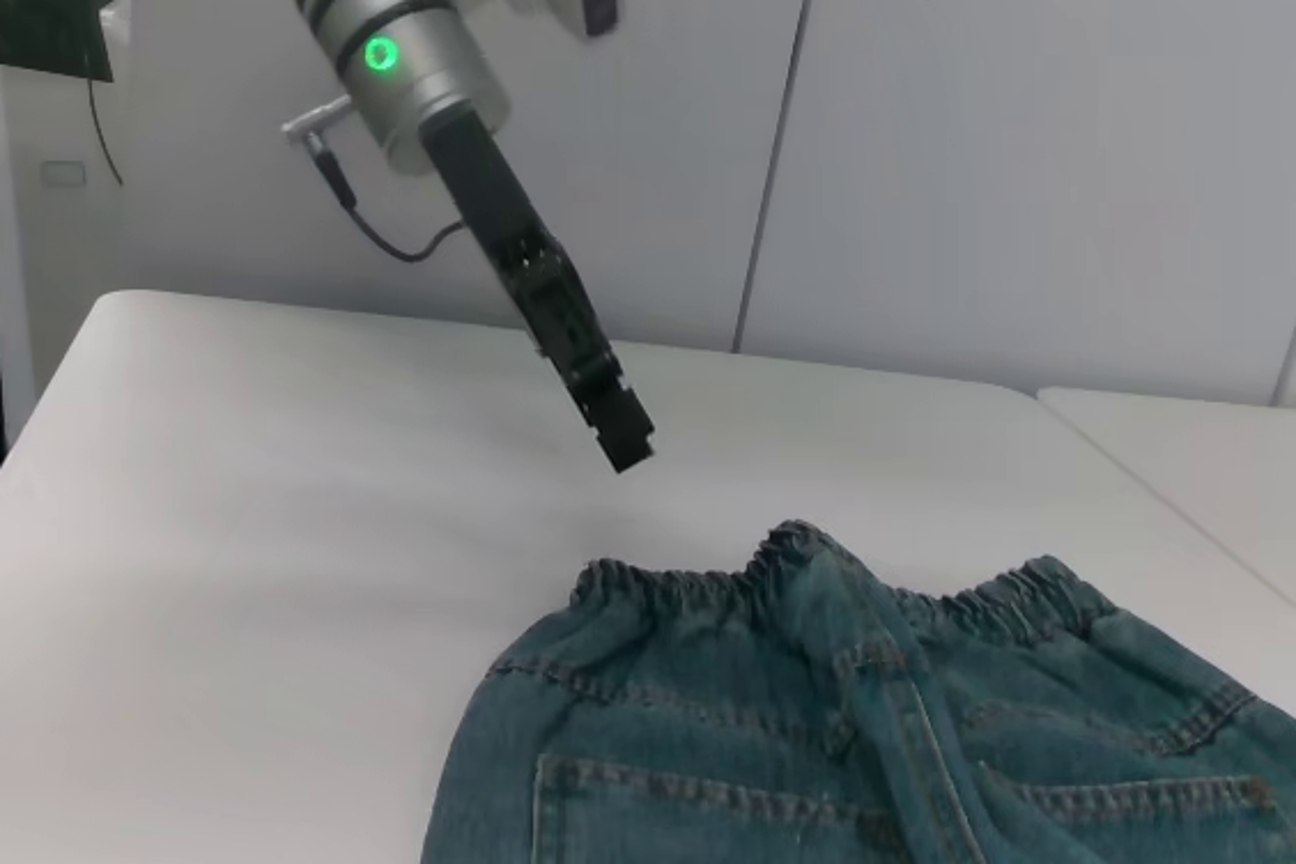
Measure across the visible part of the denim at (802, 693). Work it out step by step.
Physical size ≈ 29.5 cm
Opposite edges: (476, 693), (1251, 693)
Apparent size = 1251 − 476 = 775 px
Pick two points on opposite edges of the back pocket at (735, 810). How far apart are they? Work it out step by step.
Physical size ≈ 10.8 cm
Opposite edges: (536, 810), (867, 810)
Apparent size = 867 − 536 = 331 px
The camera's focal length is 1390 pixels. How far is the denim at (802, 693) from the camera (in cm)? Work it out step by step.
Distance = focal length × physical size ÷ apparent size = 1390 × 29.5 ÷ 775 = 52.9 cm
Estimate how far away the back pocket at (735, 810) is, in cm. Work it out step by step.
Distance = focal length × physical size ÷ apparent size = 1390 × 10.8 ÷ 331 = 45.4 cm
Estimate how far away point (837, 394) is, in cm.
87.3
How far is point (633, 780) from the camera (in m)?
0.449
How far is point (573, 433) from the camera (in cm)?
73.8
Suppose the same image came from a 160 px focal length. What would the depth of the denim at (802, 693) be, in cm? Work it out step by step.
Distance = focal length × physical size ÷ apparent size = 160 × 29.5 ÷ 775 = 6.1 cm
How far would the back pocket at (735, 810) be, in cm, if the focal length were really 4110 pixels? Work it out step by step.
Distance = focal length × physical size ÷ apparent size = 4110 × 10.8 ÷ 331 = 134.1 cm
